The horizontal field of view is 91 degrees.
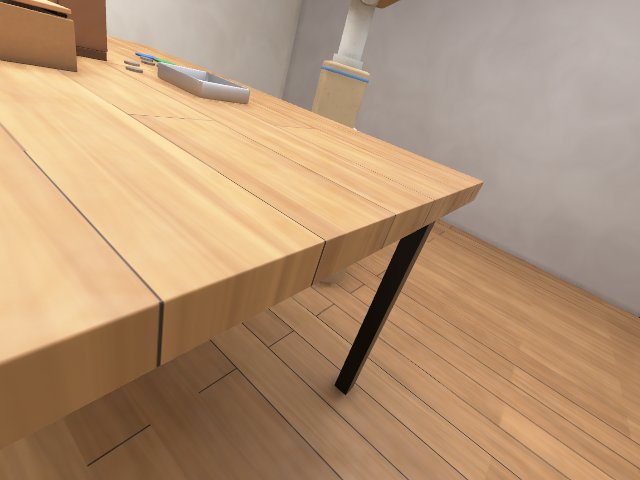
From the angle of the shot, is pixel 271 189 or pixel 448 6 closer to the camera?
pixel 271 189

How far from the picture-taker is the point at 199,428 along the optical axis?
84.8 cm

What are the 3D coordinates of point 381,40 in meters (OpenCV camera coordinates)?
(0.578, -1.874, 2.976)

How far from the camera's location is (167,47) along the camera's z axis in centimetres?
263.3

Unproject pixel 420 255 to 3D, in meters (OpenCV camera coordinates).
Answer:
(0.694, 0.107, 2.188)

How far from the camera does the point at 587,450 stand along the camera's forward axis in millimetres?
1137

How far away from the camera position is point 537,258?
260.0cm

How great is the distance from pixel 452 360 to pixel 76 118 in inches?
57.36

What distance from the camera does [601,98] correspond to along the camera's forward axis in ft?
7.114

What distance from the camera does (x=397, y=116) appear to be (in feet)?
9.979

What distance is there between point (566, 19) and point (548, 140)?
79.8 centimetres

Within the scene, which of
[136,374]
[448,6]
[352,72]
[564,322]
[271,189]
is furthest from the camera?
[448,6]

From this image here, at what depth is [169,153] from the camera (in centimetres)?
34.4

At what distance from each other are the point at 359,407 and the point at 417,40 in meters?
2.985

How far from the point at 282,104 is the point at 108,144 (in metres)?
0.733

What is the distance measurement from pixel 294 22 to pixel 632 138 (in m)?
3.198

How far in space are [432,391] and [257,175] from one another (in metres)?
1.144

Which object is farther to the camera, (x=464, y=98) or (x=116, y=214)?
(x=464, y=98)

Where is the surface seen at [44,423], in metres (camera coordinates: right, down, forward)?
(-0.123, 0.082, 0.142)

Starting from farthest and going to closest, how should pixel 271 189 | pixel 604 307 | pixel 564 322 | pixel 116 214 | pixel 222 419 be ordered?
pixel 604 307 > pixel 564 322 > pixel 222 419 > pixel 271 189 > pixel 116 214

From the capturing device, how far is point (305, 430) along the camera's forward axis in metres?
0.921

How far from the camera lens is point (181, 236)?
0.215 m

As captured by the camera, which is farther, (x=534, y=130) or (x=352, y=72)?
(x=534, y=130)
